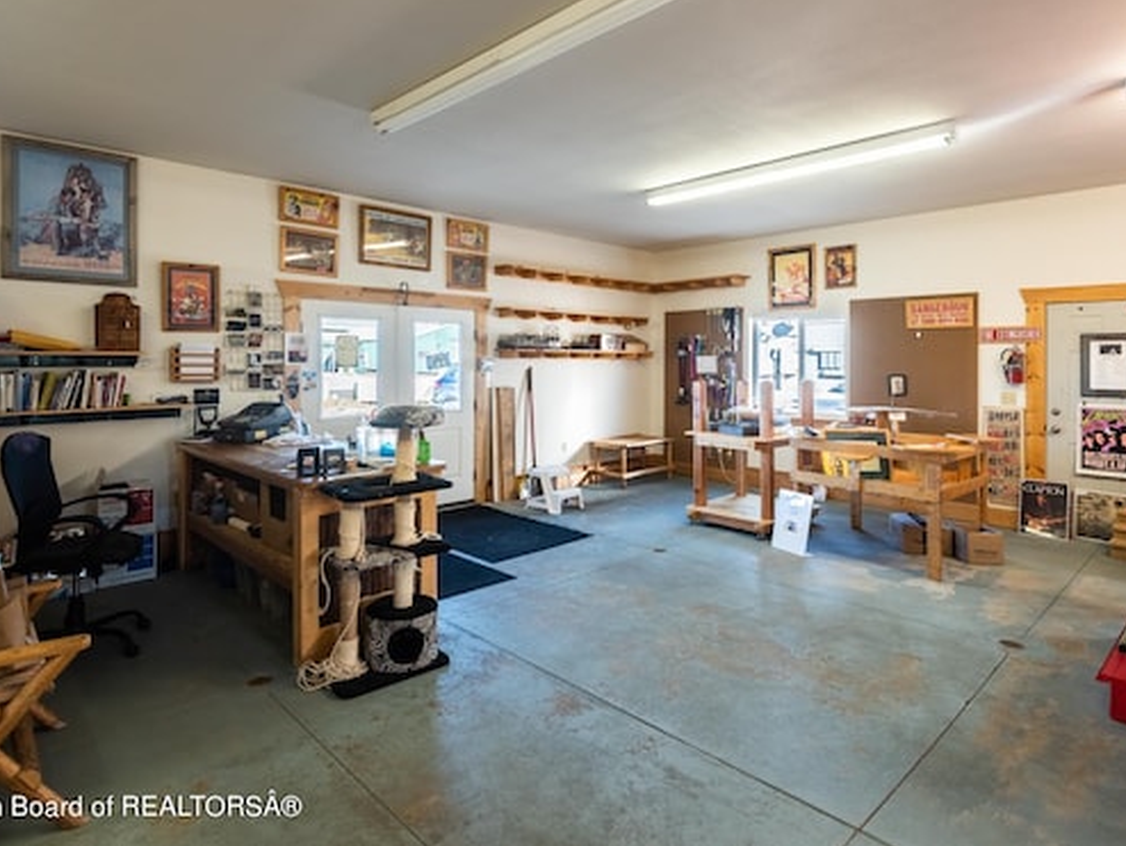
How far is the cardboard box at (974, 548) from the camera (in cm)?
480.1
